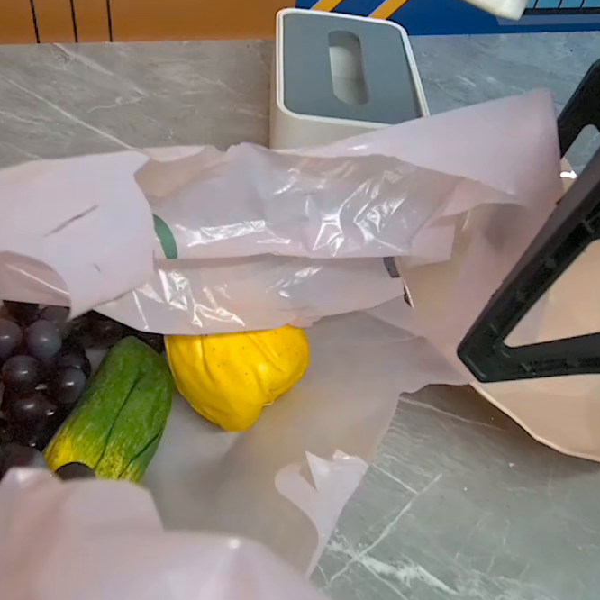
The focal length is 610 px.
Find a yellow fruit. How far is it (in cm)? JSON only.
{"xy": [238, 377], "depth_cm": 29.8}
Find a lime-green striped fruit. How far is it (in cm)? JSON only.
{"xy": [110, 413], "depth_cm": 28.6}
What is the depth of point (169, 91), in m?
0.567
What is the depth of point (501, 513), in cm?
34.4
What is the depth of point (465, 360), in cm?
21.2
